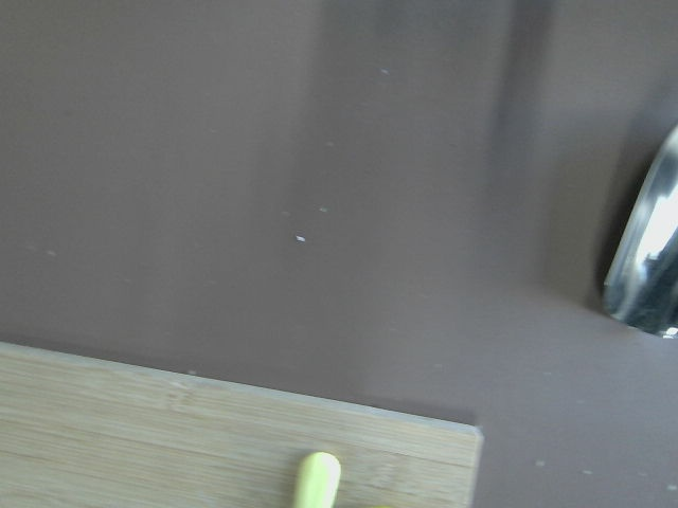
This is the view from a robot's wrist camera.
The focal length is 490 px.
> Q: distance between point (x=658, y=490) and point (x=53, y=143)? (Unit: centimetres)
Around 45.0 centimetres, point to point.
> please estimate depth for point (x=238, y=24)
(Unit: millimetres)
329 millimetres.
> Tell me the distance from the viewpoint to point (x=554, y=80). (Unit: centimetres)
The camera is 30.7 centimetres from point (x=554, y=80).
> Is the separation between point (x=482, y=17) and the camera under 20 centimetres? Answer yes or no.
No
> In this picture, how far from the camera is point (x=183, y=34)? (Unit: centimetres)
It's 33.3 centimetres away.
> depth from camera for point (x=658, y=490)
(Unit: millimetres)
Roughly 291 millimetres from the viewpoint.
